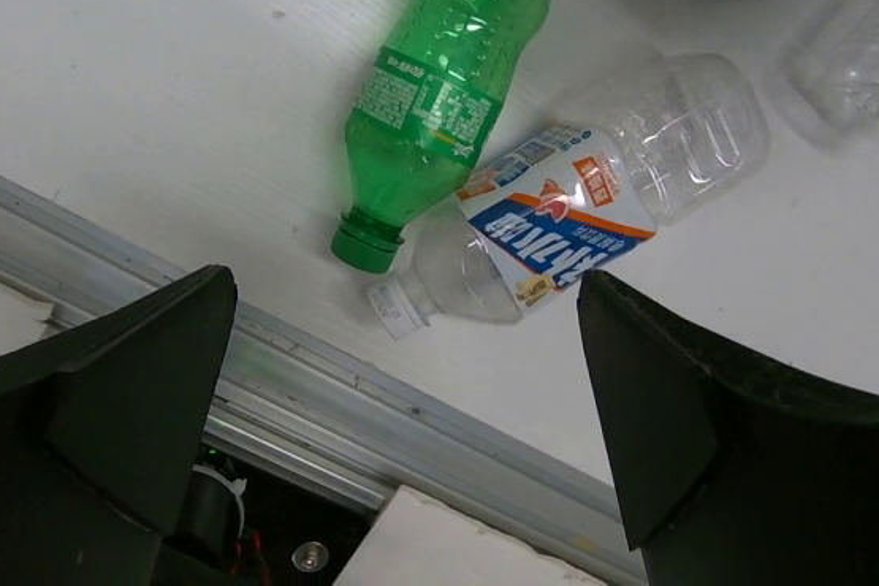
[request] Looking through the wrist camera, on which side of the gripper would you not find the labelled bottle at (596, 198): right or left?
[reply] Left.
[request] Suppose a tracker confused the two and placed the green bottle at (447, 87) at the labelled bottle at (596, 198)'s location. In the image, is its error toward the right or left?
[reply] Right.
